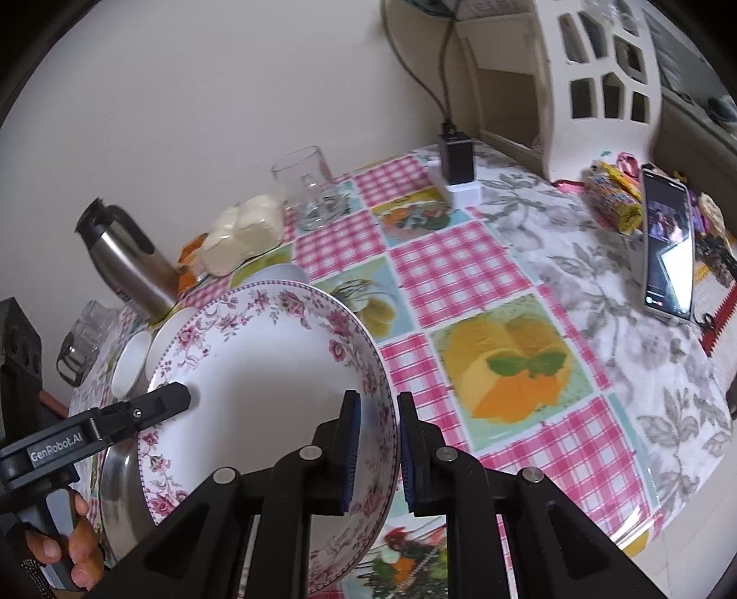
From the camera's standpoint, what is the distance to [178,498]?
12.5cm

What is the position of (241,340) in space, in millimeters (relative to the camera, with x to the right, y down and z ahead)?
(-88, 11, 173)

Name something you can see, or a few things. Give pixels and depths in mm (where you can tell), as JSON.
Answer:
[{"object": "phone", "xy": [668, 249]}, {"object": "white rack", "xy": [590, 79]}, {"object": "charger", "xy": [456, 161], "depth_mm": 307}]

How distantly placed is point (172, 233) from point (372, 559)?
707mm

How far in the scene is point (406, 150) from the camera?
0.530 metres

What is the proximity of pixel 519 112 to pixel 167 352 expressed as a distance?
0.777 m

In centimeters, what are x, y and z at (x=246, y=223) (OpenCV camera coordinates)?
(-19.3, -15.3, 37.9)

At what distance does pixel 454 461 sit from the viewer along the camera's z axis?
3.00 inches

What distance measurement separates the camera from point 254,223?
38.0cm

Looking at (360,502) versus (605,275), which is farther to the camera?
(605,275)

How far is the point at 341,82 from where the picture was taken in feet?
1.295

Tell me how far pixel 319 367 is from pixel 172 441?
0.123 metres

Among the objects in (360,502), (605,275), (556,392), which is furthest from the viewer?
(605,275)

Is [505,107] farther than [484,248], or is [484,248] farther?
[505,107]

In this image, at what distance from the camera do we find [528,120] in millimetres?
480

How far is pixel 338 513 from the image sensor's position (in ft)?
0.215

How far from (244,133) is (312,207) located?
0.856 feet

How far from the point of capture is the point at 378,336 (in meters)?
0.272
